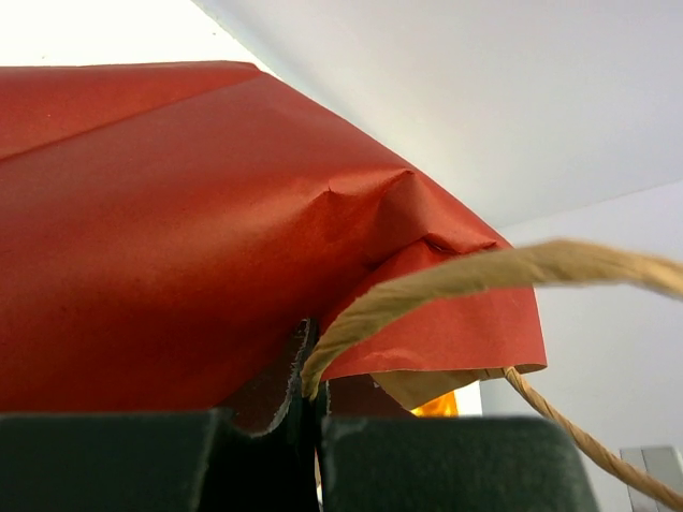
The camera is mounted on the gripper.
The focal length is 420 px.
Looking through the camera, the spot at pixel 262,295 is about 0.137 metres away.
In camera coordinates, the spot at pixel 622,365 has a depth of 0.734 metres.
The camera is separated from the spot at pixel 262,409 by 0.078 metres.
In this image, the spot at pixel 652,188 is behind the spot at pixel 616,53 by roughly 0.283 metres.
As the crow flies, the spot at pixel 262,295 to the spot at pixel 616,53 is 0.554 metres.
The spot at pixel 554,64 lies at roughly 0.503 metres from the camera.
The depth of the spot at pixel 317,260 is 0.144 metres.
